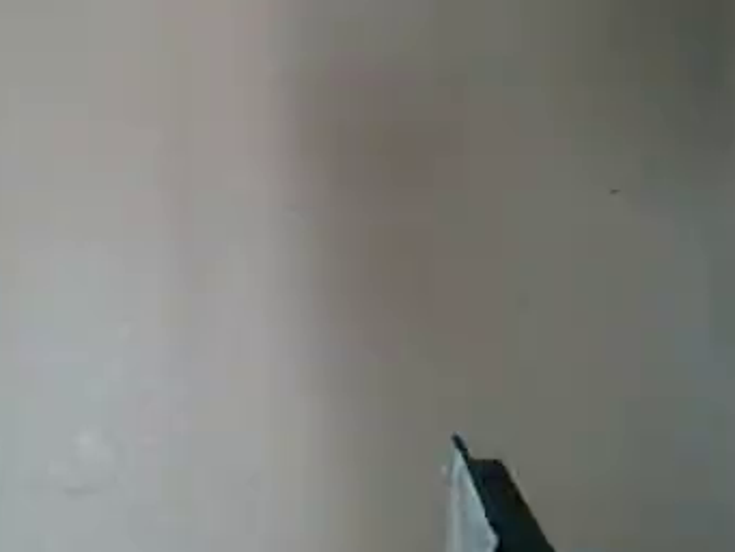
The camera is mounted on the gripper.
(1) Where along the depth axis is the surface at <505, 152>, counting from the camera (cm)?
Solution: The camera sees the surface at <505, 152> at a depth of 51.2 centimetres.
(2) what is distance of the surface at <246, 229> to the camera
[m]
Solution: The camera sees the surface at <246, 229> at a depth of 0.498 metres.
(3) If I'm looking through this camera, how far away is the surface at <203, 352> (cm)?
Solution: The camera is separated from the surface at <203, 352> by 50.4 centimetres.
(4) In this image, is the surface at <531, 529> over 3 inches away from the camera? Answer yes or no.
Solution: Yes.
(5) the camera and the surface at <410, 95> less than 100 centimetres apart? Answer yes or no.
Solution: Yes.
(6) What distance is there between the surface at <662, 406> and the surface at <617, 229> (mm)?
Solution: The straight-line distance between the surface at <662, 406> and the surface at <617, 229> is 112 millimetres.
